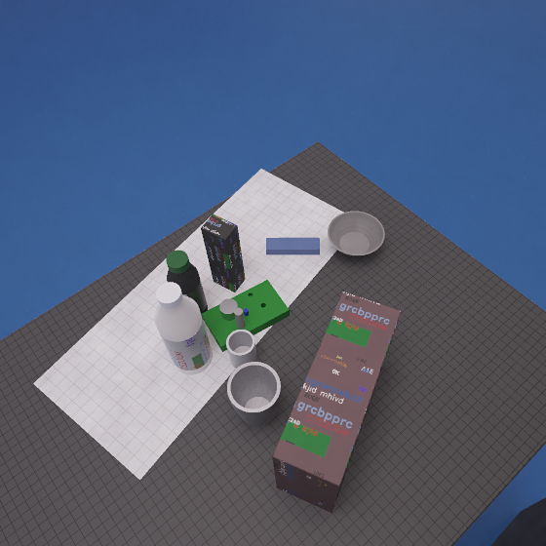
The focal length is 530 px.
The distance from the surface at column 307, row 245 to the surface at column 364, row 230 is 100 mm.
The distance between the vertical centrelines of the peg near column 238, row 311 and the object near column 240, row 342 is 44 mm.
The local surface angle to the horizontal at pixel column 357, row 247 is 0 deg.
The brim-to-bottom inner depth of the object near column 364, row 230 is 29 mm.
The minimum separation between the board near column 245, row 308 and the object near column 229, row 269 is 16 mm.
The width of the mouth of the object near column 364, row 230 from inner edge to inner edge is 86 mm.
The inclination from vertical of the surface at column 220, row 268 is 0 deg.
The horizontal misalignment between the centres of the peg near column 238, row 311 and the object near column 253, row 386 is 126 mm.
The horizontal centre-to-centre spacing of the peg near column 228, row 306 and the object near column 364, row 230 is 240 mm.
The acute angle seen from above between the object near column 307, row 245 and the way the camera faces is 85 deg.
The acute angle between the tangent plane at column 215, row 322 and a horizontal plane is 0 deg.
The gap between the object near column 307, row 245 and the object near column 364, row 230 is 20 mm.
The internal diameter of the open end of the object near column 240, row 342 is 33 mm.
